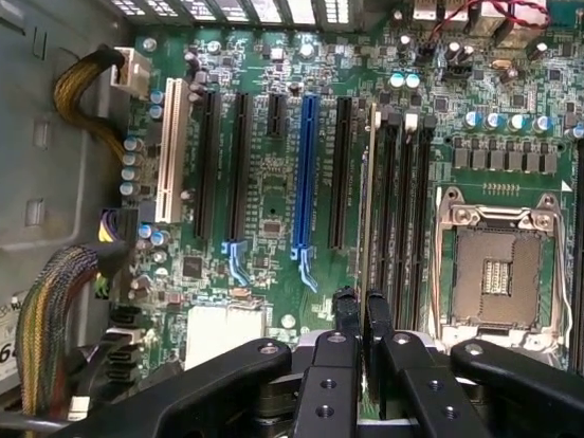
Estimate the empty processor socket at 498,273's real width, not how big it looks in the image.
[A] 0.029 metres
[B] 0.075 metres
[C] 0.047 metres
C
